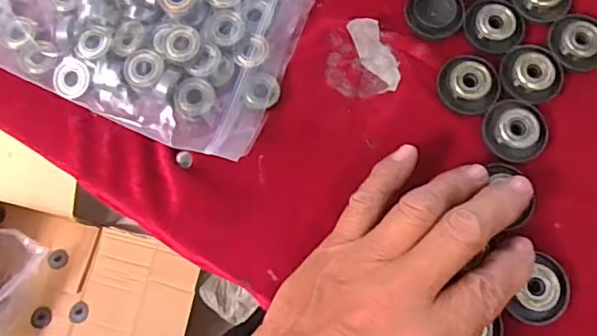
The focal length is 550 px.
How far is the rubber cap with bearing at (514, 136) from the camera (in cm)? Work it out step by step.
Endpoints: (481, 133), (548, 133)
True size ≈ 3.5 cm
Apparent size = 548 - 481 = 67 px
Distance from the camera = focal length × true size / apparent size = 550 × 3.5 / 67 = 28.7 cm
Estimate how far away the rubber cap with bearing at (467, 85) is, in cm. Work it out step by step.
Endpoints: (436, 84), (498, 84)
True size ≈ 3.4 cm
Apparent size = 498 - 436 = 62 px
Distance from the camera = focal length × true size / apparent size = 550 × 3.4 / 62 = 30.2 cm
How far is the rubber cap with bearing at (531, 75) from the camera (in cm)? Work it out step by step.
Endpoints: (499, 75), (563, 75)
True size ≈ 3.5 cm
Apparent size = 563 - 499 = 64 px
Distance from the camera = focal length × true size / apparent size = 550 × 3.5 / 64 = 30.1 cm
